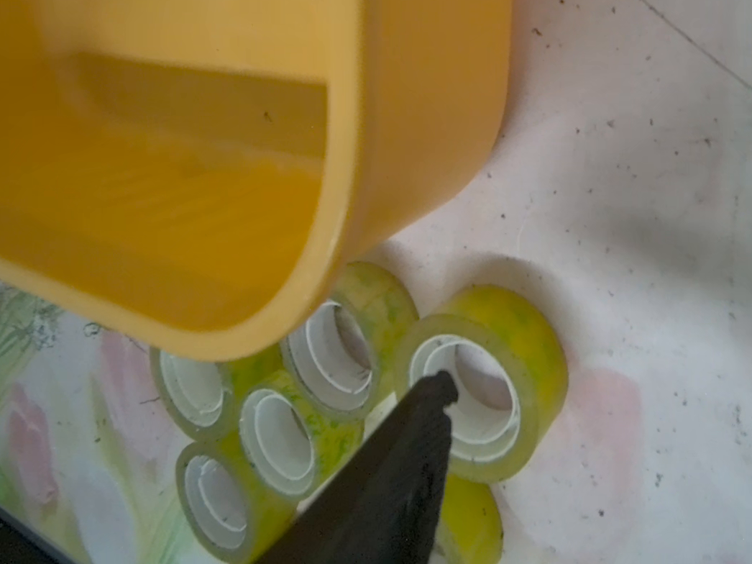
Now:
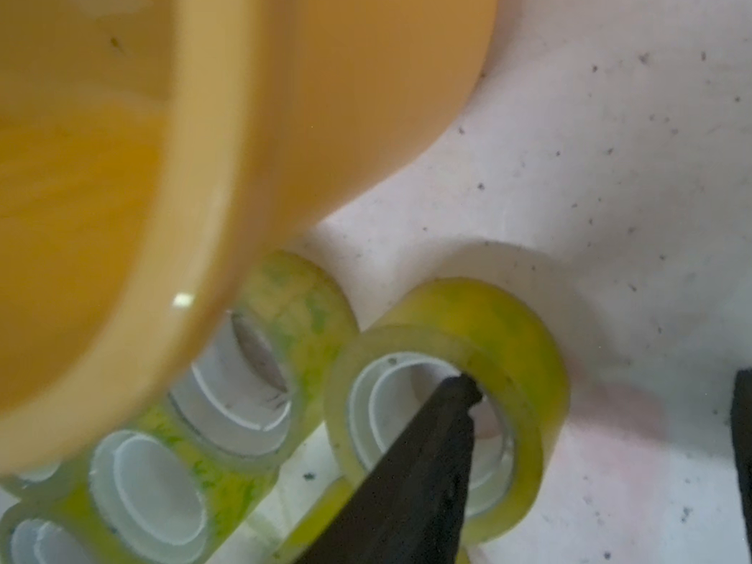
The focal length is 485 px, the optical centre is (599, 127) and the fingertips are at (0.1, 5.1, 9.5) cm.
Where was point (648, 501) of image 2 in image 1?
[630, 467]
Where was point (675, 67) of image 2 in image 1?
[632, 130]
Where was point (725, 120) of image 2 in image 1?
[668, 168]
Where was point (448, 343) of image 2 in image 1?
[475, 329]
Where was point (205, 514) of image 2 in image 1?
[314, 455]
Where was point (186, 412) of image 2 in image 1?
[303, 377]
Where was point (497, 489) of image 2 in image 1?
[508, 442]
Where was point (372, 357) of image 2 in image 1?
[426, 337]
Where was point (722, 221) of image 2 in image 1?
[671, 244]
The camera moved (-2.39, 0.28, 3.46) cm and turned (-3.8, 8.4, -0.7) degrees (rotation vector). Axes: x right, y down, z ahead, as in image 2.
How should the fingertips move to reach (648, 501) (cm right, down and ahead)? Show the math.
Same point in image 1: (630, 467)
Lens distortion: small
With the camera's turn undone = (630, 467) rotated by (3.8, -8.4, 0.7) degrees = (555, 422)
Parallax in x = 555 - 648 = -93 px
Pixels from centre = 555 - 599 = -44 px
Depth = (focal length * move right - pixels from centre * move ahead) / parallax = (485 * (-2.39) - (-44) * 3.46) / (-93) = (-1159.15 - (-152.24)) / (-93) = -1006.91 / (-93) = 10.8 cm
Right of the camera ~ 1.1 cm
Down from the camera ~ 7.8 cm
Offset = (right, down, depth) - fingertips = (1.1, 7.8, 10.8) - (0.1, 5.1, 9.5) = (1.0, 2.7, 1.3) cm
If I closed now, would that point be between the fingertips? no
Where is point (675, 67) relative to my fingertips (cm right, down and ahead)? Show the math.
Same point in image 1: (632, 130)
Lens distortion: small
With the camera's turn undone = (632, 130) rotated by (3.8, -8.4, 0.7) degrees = (561, 98)
Parallax in x = 561 - 675 = -114 px
Pixels from centre = 561 - 599 = -38 px
Depth = (focal length * move right - pixels from centre * move ahead) / parallax = (485 * (-2.39) - (-38) * 3.46) / (-114) = (-1159.15 - (-131.48)) / (-114) = -1027.67 / (-114) = 9.0 cm
Right of the camera = (x - centre x) * depth / focal length = (675 - 599) * 9.0 / 485 = 1.4 cm
Down from the camera = (y - centre y) * depth / focal length = (67 - 127) * 9.0 / 485 = -1.1 cm
Offset = (right, down, depth) - fingertips = (1.4, -1.1, 9.0) - (0.1, 5.1, 9.5) = (1.3, -6.2, -0.5) cm
If I closed now, would that point be between the fingertips? no
